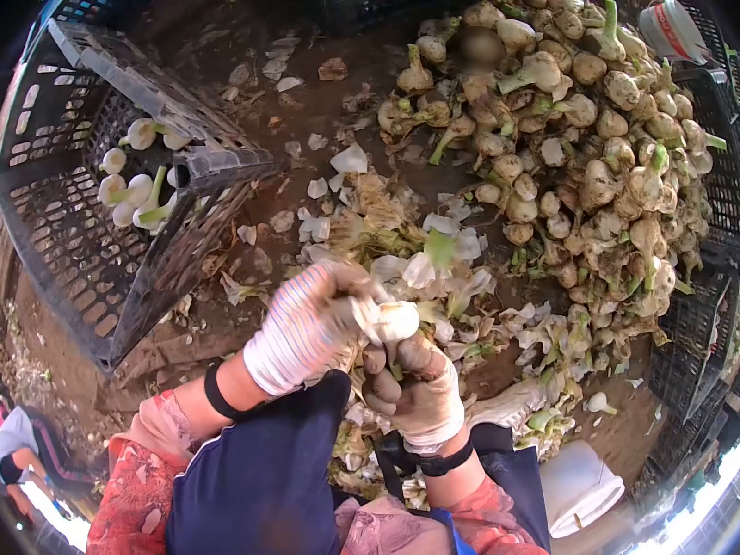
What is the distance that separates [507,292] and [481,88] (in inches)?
13.65

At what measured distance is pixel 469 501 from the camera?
0.823 ft

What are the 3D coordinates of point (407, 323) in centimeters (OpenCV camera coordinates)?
(3.4, 4.1, 25.1)

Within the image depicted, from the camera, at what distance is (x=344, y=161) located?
1.284ft

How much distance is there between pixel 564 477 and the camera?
1.698 ft

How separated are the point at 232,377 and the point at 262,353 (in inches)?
1.74

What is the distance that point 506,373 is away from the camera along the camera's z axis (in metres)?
0.54

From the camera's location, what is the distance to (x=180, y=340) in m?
0.51

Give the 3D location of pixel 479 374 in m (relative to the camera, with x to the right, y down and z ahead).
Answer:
(0.225, 0.201, 0.532)

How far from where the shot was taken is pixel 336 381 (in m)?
0.35

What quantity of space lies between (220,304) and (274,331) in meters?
0.35

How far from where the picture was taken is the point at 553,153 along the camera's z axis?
1.081ft

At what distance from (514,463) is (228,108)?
79.4cm

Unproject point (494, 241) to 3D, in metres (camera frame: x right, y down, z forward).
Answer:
(0.211, -0.063, 0.449)

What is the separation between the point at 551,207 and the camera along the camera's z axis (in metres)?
0.36

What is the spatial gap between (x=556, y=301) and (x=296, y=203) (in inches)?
20.47

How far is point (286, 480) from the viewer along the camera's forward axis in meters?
0.18

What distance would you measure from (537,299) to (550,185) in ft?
0.72
